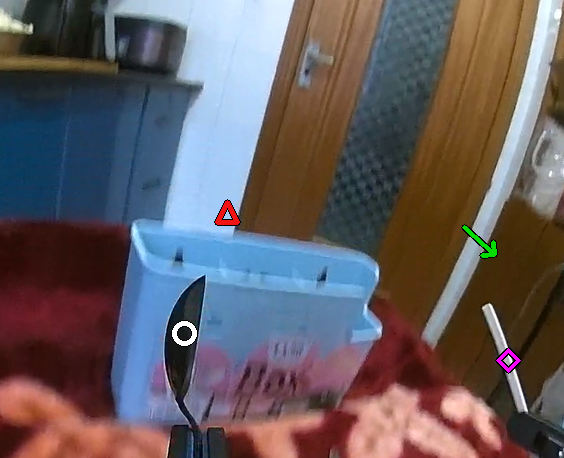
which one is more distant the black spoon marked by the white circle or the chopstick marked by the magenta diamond The chopstick lies farther out.
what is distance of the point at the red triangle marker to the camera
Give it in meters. I'd say 1.66 metres.
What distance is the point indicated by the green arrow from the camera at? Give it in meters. Depth: 1.34 metres.
